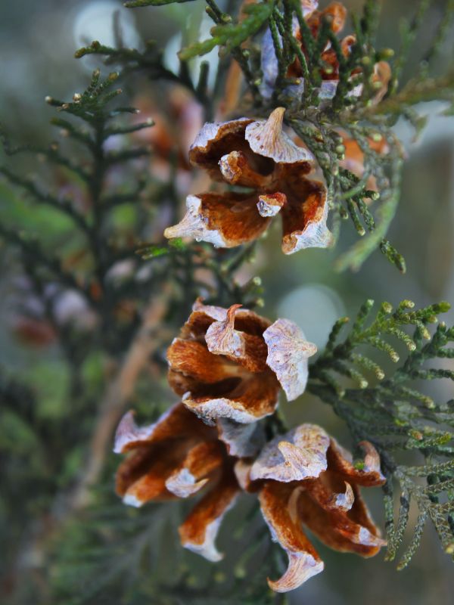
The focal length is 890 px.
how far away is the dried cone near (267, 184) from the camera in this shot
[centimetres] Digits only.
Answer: 10.5
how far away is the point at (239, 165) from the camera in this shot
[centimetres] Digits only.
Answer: 10.2
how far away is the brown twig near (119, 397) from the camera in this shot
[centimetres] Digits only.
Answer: 14.9
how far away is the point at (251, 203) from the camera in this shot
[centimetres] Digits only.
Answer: 10.5
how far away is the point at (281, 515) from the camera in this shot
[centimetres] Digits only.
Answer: 10.1
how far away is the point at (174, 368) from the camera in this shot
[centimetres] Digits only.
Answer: 10.1
